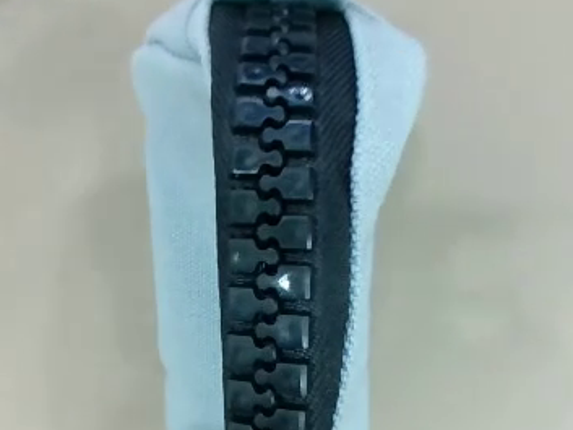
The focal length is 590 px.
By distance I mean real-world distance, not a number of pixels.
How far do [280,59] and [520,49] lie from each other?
188 mm

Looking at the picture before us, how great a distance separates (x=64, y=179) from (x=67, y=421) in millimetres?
123

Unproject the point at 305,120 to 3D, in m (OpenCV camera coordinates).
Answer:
(0.003, -0.015, 0.092)

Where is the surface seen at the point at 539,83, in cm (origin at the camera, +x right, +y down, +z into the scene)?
(11.2, -6.1, 24.5)

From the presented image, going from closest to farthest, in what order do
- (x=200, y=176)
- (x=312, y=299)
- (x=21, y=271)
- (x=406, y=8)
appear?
(x=312, y=299), (x=200, y=176), (x=406, y=8), (x=21, y=271)

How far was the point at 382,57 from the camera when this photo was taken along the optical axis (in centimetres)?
10.9

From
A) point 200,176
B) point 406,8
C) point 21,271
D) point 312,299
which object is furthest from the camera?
point 21,271

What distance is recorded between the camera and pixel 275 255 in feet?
0.298

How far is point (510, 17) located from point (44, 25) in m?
0.207

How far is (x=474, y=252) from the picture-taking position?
0.257 m

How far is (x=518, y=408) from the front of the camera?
26.9 centimetres

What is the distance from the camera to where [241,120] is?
9.2 cm

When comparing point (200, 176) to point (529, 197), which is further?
point (529, 197)

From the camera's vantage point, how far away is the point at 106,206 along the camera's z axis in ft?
0.846

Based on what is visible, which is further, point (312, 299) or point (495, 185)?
point (495, 185)

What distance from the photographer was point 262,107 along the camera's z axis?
0.303 ft

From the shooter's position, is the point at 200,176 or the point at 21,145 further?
the point at 21,145

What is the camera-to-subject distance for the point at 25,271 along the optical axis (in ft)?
0.865

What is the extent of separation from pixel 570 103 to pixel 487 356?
0.125m

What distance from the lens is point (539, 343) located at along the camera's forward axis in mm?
263

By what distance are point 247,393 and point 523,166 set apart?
20.1 centimetres

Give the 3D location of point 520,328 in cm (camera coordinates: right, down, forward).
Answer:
(11.1, 5.2, 26.2)

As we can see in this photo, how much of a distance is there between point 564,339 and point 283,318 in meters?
0.224
